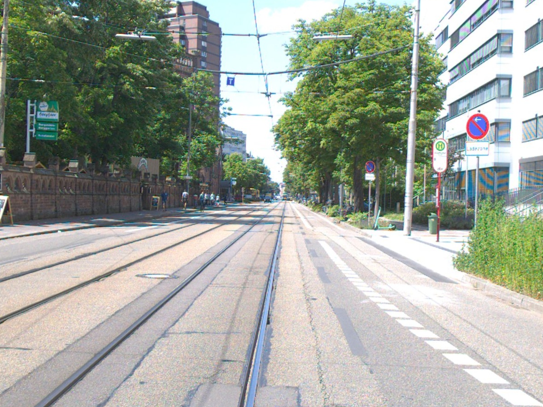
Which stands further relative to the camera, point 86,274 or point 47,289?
point 86,274

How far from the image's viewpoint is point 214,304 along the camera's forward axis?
10.6 meters

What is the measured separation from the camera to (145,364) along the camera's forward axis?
22.1 ft

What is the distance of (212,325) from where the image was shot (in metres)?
8.91

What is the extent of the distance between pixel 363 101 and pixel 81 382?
110 feet

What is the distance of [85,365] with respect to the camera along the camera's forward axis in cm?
666

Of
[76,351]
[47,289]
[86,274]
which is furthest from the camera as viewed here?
[86,274]

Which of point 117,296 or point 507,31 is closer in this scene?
point 117,296

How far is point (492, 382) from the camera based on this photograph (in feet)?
21.6

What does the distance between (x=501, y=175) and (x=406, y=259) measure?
119 ft

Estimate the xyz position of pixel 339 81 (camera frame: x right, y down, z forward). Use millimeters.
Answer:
(3894, -6625, 42709)

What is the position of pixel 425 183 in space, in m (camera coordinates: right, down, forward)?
(13.21, -1.62, 64.06)

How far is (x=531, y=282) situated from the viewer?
41.2 feet

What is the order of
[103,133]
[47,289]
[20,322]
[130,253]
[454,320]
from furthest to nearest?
[103,133]
[130,253]
[47,289]
[454,320]
[20,322]

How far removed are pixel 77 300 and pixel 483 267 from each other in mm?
8204

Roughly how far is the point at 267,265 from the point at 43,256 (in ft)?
17.4

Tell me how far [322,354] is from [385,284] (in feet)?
22.3

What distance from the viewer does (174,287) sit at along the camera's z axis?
490 inches

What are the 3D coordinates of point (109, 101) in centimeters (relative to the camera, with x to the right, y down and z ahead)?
(-1158, -695, 5328)

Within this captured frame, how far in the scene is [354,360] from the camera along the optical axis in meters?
7.08

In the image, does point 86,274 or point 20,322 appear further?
point 86,274

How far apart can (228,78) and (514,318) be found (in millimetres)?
22300

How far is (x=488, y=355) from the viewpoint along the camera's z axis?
7.71 metres
